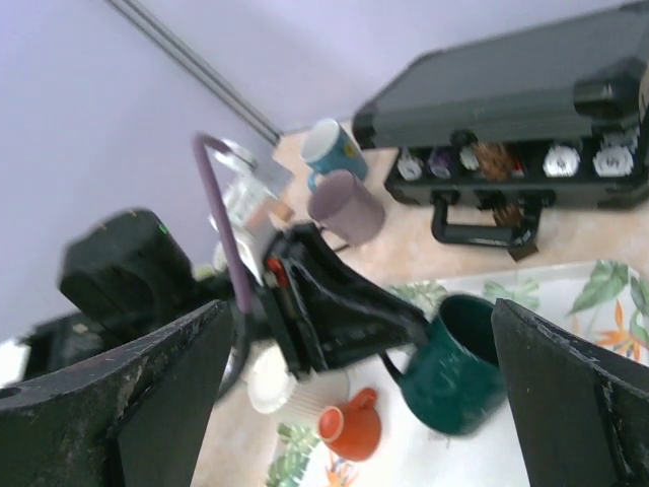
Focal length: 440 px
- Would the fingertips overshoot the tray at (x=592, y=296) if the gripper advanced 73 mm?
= No
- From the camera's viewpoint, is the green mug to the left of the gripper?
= No
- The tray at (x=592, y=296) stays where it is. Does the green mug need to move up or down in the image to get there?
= up
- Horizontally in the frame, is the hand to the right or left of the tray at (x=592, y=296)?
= left
